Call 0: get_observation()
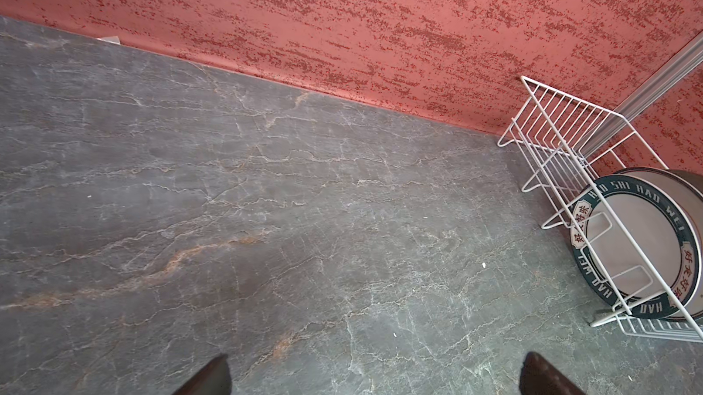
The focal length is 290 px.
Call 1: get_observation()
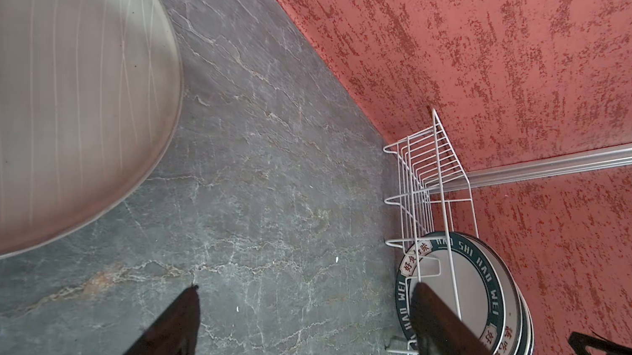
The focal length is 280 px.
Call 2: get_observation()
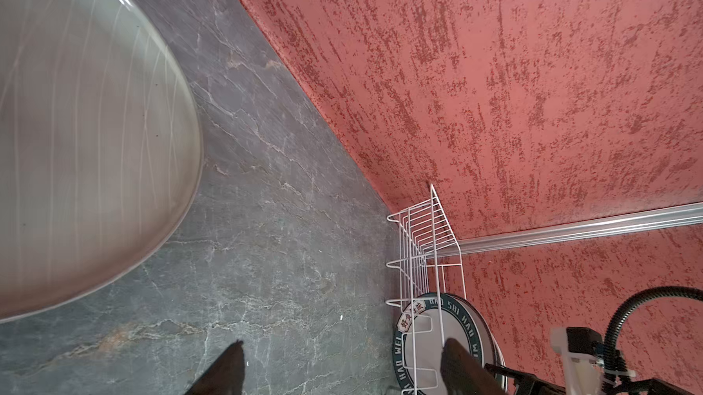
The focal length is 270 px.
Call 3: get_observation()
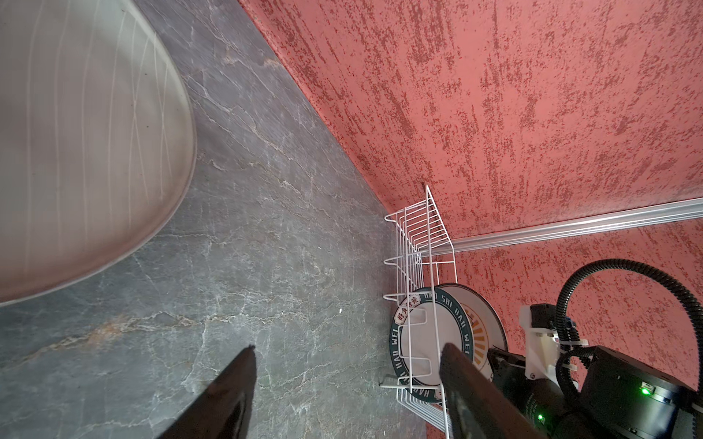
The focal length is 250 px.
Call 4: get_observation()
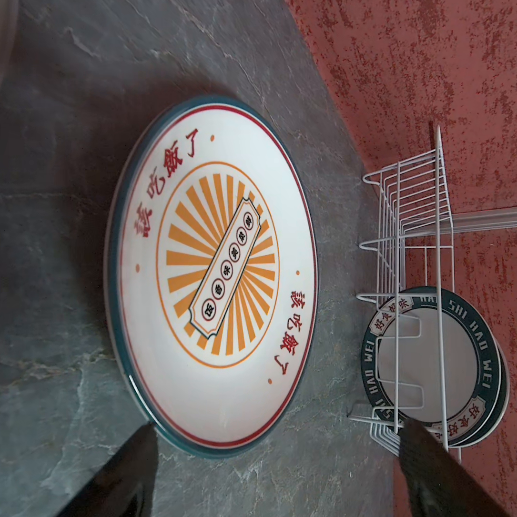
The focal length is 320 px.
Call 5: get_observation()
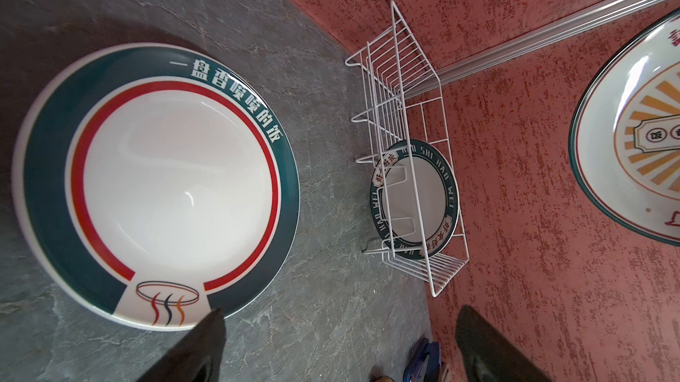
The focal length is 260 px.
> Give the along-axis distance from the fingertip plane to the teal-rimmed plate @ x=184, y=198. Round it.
5 inches.
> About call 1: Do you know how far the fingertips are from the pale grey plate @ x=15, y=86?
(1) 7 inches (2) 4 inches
(1)
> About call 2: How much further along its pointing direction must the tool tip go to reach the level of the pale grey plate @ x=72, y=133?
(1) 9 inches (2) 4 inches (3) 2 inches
(2)
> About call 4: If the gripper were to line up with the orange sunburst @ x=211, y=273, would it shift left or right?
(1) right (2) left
(2)
